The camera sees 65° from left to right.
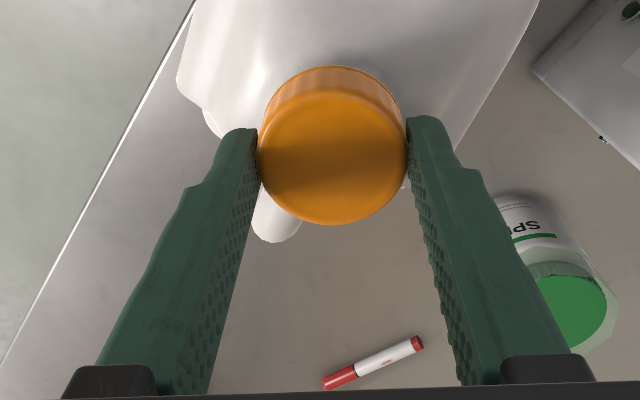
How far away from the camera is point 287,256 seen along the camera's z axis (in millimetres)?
540

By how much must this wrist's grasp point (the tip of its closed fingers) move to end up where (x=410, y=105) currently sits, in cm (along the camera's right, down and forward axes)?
(2.9, -1.7, 1.8)

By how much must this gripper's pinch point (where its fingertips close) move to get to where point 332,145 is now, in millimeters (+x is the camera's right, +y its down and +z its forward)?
(0, 2, -18)

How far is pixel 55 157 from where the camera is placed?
1460mm

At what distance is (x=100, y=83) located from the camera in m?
1.341

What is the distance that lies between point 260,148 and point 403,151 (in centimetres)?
4.3

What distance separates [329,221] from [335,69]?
0.048 m

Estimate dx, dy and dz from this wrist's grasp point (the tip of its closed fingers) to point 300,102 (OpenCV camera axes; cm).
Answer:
(-1.0, -0.9, -2.5)

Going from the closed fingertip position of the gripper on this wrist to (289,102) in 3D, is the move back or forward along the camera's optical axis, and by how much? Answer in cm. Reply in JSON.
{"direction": "back", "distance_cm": 2.4}

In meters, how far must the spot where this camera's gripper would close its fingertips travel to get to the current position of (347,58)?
0.031

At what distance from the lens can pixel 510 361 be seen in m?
0.075

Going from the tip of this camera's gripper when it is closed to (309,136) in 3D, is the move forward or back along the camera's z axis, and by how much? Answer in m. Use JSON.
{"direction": "back", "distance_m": 0.019}

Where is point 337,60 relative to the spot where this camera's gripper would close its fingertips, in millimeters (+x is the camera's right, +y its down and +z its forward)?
(2, -29, 4)

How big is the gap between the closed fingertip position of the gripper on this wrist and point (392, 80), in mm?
34

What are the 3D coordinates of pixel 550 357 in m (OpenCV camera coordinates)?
(0.034, 0.023, 0.074)

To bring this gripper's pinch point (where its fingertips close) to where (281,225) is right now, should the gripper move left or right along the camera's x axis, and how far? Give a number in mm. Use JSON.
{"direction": "left", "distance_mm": 21}

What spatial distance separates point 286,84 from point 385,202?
4.8 centimetres

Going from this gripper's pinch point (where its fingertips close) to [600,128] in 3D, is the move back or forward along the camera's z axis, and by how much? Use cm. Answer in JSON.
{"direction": "forward", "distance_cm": 14.7}

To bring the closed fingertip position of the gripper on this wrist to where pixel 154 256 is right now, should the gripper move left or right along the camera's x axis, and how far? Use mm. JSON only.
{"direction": "left", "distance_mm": 39}

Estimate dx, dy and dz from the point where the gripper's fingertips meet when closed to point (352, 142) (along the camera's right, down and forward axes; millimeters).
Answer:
(5, 1, -18)
